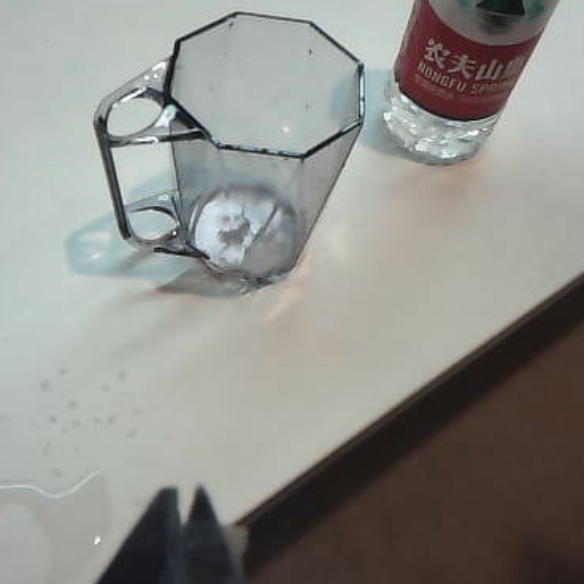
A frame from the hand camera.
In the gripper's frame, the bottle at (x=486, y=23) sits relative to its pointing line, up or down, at 1 millimeter up.
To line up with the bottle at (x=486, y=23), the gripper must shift right.
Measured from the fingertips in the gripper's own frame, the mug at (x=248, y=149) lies 6 millimeters right, 24 millimeters down and 182 millimeters forward.
